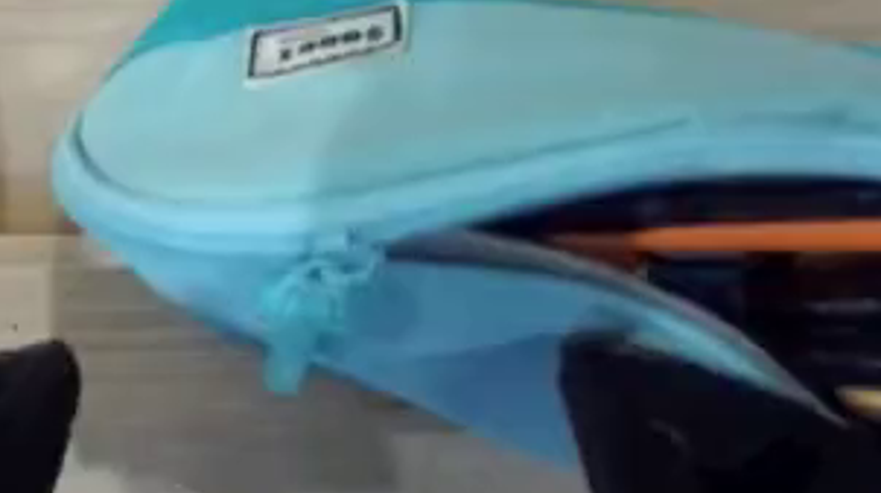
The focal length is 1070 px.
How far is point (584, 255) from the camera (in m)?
0.229
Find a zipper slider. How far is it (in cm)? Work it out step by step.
Position in the image: (307, 296)
Edges: (274, 280), (341, 332)
Size in the image = √((341 − 274)² + (332 − 280)²) = 85 px
Physical size ≈ 1.6 cm
Depth = focal length × physical size / size in the image = 1070 × 1.6 / 85 = 20.1 cm
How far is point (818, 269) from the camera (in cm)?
22.6
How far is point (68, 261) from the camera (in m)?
0.278
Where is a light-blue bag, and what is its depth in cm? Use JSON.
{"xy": [328, 121], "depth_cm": 19.7}
